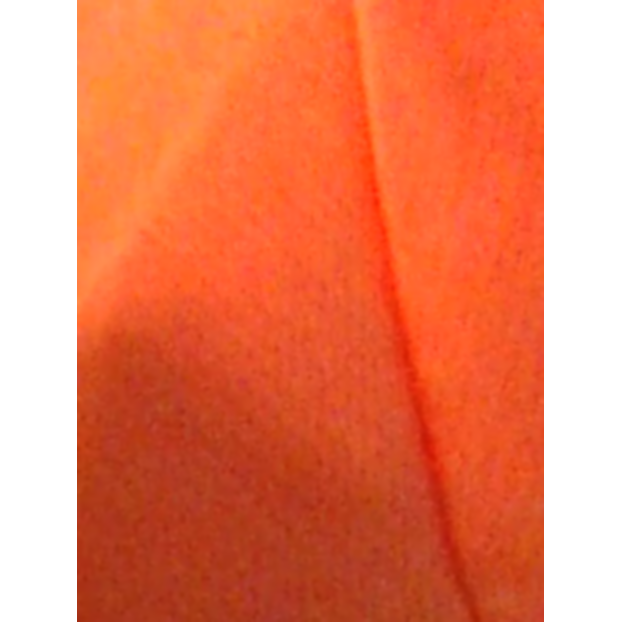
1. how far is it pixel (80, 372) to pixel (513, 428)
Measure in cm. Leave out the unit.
5.0
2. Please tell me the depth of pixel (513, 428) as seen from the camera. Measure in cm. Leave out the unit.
9.1
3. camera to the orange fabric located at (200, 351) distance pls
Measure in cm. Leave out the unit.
9.4
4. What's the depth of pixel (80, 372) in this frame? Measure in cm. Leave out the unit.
9.3
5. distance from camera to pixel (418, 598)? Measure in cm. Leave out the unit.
8.4
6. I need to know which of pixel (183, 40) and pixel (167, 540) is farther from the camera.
pixel (183, 40)
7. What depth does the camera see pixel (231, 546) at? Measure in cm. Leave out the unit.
8.7
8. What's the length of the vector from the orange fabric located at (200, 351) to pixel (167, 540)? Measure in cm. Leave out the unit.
2.2
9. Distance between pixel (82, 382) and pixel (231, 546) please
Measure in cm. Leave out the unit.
2.6
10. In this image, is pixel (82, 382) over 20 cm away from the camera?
no
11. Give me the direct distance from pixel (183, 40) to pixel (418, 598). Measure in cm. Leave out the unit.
8.3
